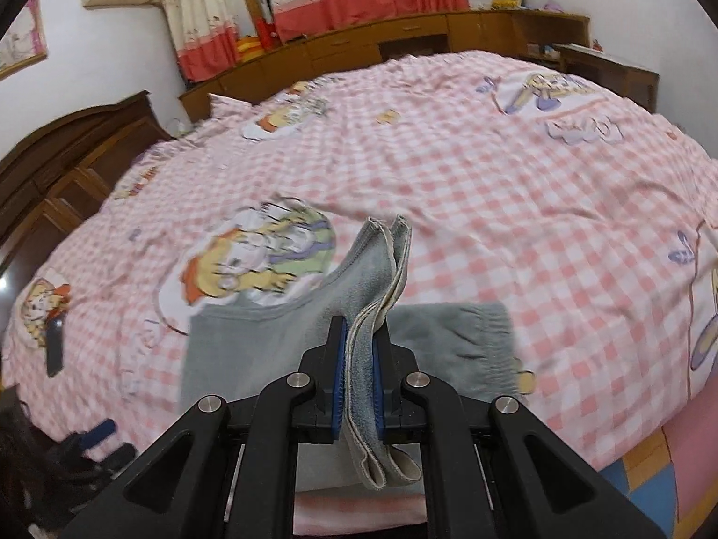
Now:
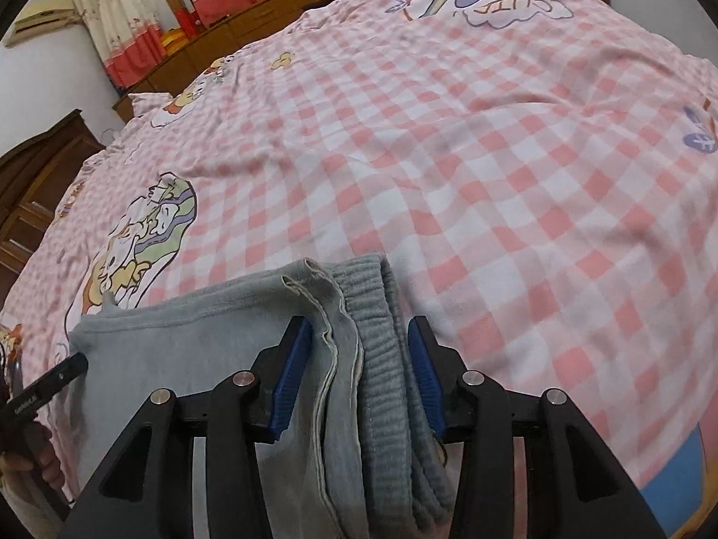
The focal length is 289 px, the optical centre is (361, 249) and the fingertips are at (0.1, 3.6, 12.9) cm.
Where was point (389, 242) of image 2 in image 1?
[501, 297]
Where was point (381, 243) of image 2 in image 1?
[497, 297]
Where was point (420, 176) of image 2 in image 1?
[514, 260]
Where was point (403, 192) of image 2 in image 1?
[509, 270]
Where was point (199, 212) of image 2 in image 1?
[338, 244]
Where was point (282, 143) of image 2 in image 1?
[421, 212]
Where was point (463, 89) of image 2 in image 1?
[539, 196]
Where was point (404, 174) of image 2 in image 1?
[504, 256]
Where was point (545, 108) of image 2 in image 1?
[589, 224]
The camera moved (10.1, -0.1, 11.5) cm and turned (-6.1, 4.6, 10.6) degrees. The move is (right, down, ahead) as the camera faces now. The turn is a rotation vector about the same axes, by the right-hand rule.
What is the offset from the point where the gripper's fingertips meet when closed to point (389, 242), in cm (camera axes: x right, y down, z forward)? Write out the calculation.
In image 1: (501, 297)
Lens distortion: too large to triangulate
Depth by eye ≈ 14.7 cm
Right of the camera = (x - centre x) * depth / focal length = (389 - 361) * 14.7 / 289 = 1.4 cm
Down from the camera = (y - centre y) * depth / focal length = (242 - 249) * 14.7 / 289 = -0.4 cm
From the fingertips = (right, down, depth) - fingertips = (1.4, -0.4, 14.7) - (0.1, 3.6, 12.9) = (1.3, -4.0, 1.8) cm
Between the fingers? no
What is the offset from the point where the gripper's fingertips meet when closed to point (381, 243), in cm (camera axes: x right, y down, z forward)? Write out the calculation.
In image 1: (497, 297)
Lens distortion: too large to triangulate
Depth by eye ≈ 14.9 cm
Right of the camera = (x - centre x) * depth / focal length = (381 - 361) * 14.9 / 289 = 1.0 cm
Down from the camera = (y - centre y) * depth / focal length = (243 - 249) * 14.9 / 289 = -0.3 cm
From the fingertips = (right, down, depth) - fingertips = (1.0, -0.3, 14.9) - (0.1, 3.6, 12.9) = (0.9, -3.9, 2.0) cm
Between the fingers? no
